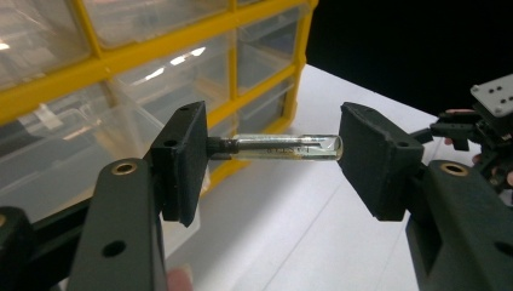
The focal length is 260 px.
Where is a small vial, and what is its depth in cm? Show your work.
Position in the image: (249, 147)
Edges: (209, 147), (341, 147)
Span in pixels = 341 - 209 = 132 px
True span ≈ 4.7 cm
Distance from the camera = focal length * true span / span in pixels = 260 * 4.7 / 132 = 9.3 cm
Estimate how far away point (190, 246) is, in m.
0.30
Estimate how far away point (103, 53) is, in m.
0.17
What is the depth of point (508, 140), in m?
0.30
